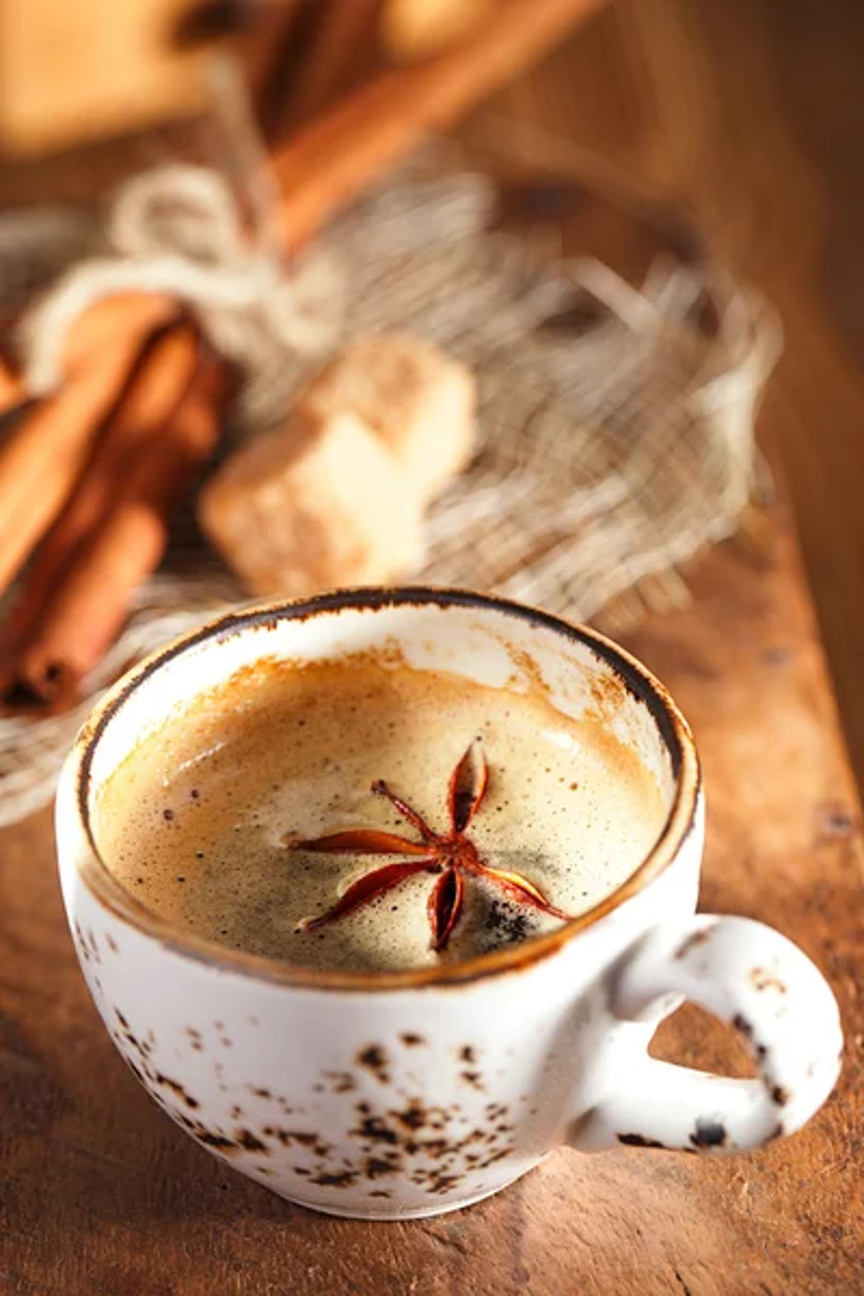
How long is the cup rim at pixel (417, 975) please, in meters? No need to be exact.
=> about 0.08 meters
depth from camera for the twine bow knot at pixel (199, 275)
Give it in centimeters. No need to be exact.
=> about 49 centimeters
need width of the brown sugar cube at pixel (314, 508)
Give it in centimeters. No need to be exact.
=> about 3 centimeters
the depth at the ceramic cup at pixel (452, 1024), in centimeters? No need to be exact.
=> about 30 centimeters
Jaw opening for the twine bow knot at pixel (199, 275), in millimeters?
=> about 49 millimeters
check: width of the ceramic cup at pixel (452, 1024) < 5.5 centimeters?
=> nope
